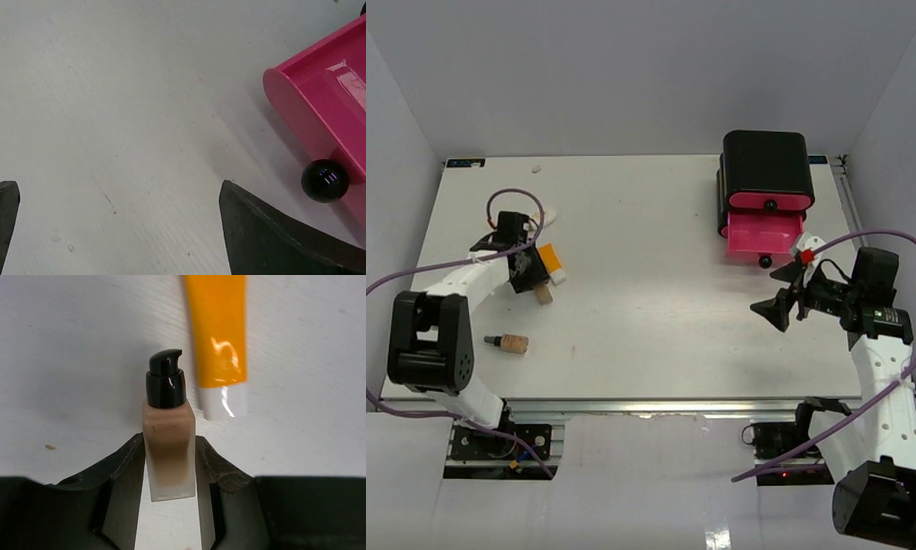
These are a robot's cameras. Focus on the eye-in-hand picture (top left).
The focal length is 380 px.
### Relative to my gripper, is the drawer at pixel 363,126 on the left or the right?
For the drawer at pixel 363,126, it's right.

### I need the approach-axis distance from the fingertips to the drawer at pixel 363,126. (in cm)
Around 11.8 centimetres forward.

